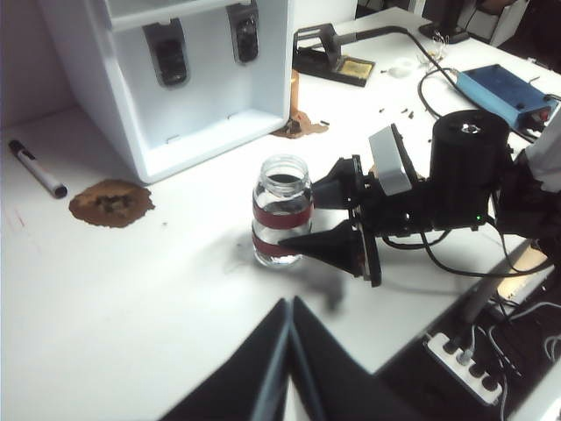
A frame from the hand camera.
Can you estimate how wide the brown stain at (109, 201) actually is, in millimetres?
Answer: 108 millimetres
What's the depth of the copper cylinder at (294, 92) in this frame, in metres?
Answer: 0.649 metres
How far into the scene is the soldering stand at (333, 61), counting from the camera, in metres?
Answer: 0.760 metres
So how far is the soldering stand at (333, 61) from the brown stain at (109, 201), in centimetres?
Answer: 48.3 centimetres
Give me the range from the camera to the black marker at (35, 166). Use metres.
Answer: 0.551 metres
